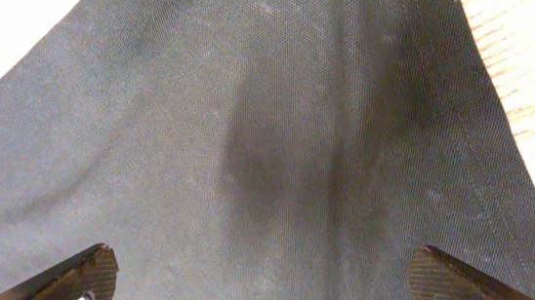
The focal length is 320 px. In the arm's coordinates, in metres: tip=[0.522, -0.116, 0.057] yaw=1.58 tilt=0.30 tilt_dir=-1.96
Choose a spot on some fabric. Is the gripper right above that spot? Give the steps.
Fabric: pixel (244, 126)
Spot straight below the gripper: (298, 183)
Offset right in the picture ~ -0.026 m
Offset up in the picture ~ 0.026 m
Picture right, in the arm's axes = (cos(yaw), sin(yaw)) = (cos(1.58), sin(1.58)) = (-0.009, 1.000)
Picture up, in the arm's axes = (-sin(yaw), cos(yaw)) = (-1.000, -0.009)
Move = offset right * picture right + offset up * picture up = -0.026 * (-0.009, 1.000) + 0.026 * (-1.000, -0.009) = (-0.026, -0.026) m
Target = tip + move = (0.522, -0.116) + (-0.026, -0.026) = (0.496, -0.142) m
Distance to move = sqrt((-0.026)**2 + (-0.026)**2) = 0.037 m
Lined up (within 0.02 m)? 0.037 >= 0.02, so no
